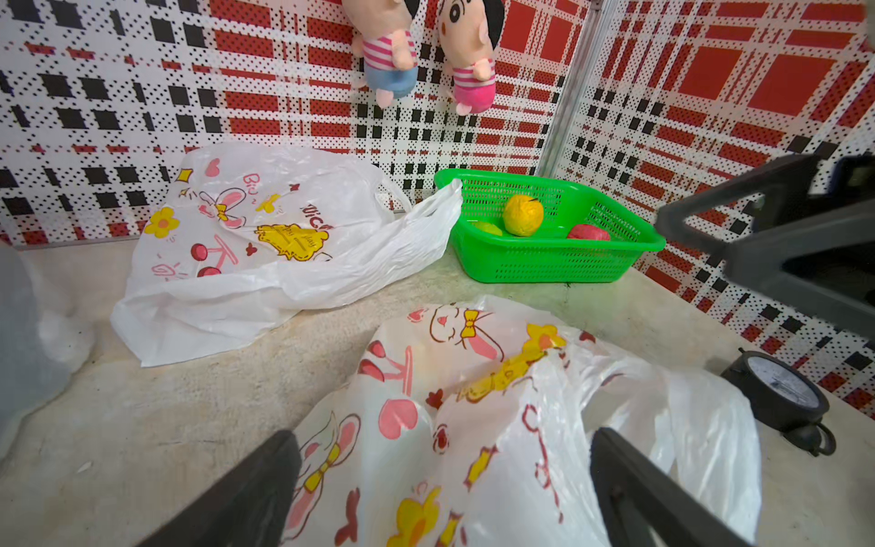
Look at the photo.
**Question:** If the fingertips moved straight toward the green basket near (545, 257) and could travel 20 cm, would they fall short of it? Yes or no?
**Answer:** Yes.

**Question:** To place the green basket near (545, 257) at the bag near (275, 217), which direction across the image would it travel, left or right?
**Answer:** Left.

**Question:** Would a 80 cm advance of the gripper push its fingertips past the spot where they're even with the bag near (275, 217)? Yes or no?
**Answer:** Yes.

